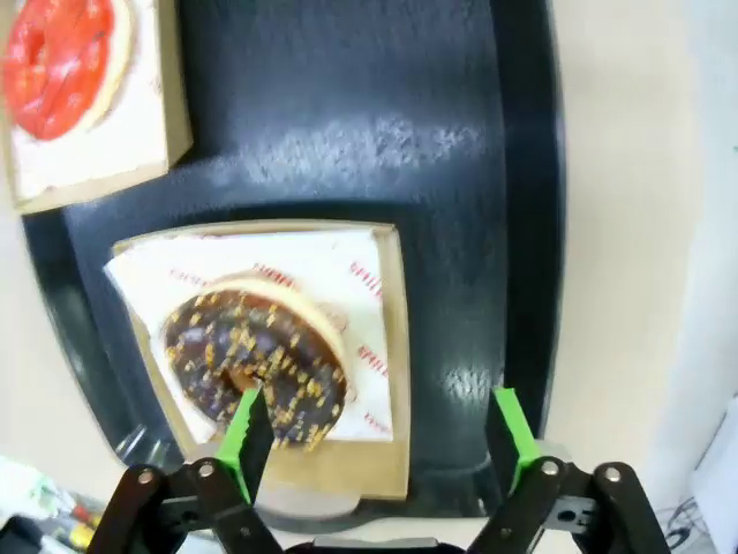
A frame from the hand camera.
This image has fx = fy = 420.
From this vantage point, how far off is the spot at pixel (603, 429) (m)? Roughly is fine. The depth is 0.21m.
Guess how far the spot at pixel (452, 194) is from the lens. In m, please. Roughly is fine. Roughly 0.17m.
What's the camera's distance to the spot at pixel (685, 121) (m)? Roughly is fine. Depth: 0.15m.
Is the spot at pixel (539, 172) more distant from the camera than 0.07m? Answer yes or no. Yes
How far into the scene is the spot at pixel (592, 300), counting from the camera (m)? Roughly is fine. About 0.19m from the camera.
